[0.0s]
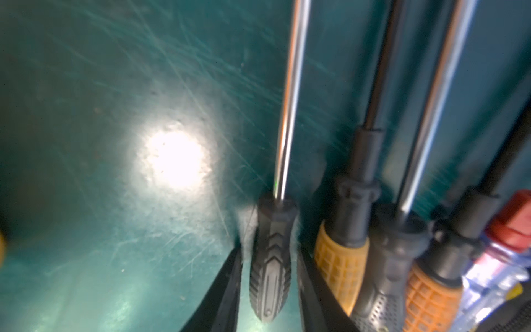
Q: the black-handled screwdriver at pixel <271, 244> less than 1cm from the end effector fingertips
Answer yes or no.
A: no
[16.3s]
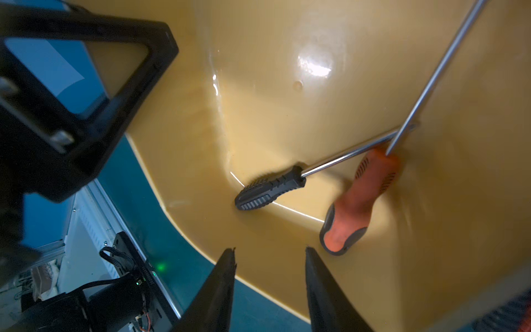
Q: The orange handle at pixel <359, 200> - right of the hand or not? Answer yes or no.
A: yes
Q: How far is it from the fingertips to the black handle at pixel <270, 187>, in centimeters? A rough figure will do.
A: 6cm
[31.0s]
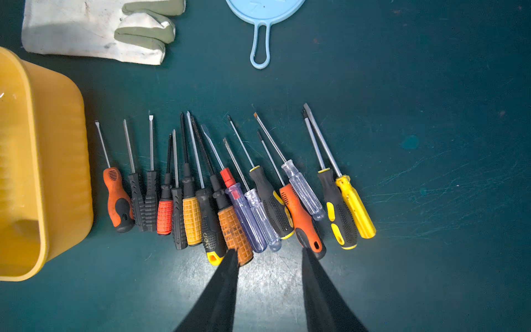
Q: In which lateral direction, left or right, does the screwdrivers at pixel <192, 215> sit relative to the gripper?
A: left
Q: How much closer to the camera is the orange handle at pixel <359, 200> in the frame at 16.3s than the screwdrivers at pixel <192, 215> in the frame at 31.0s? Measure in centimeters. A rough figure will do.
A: 11cm
